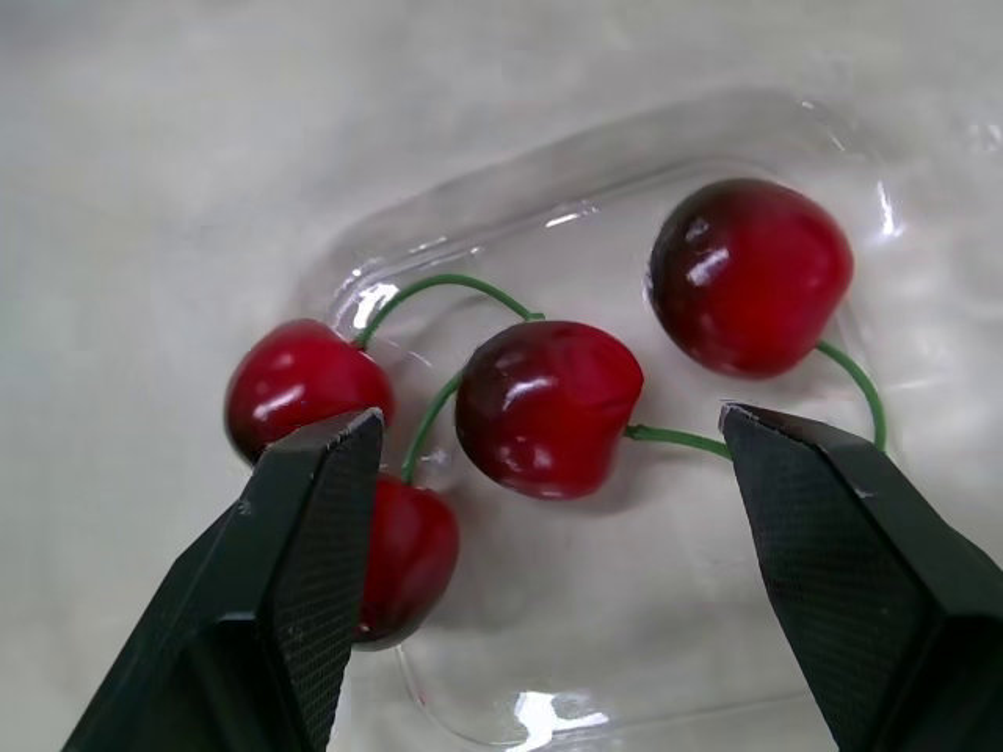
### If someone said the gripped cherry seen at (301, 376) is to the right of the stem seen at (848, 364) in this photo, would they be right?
no

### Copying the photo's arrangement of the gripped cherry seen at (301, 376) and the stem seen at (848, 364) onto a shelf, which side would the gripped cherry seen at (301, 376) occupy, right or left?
left

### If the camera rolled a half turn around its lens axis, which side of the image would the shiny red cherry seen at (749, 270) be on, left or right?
left

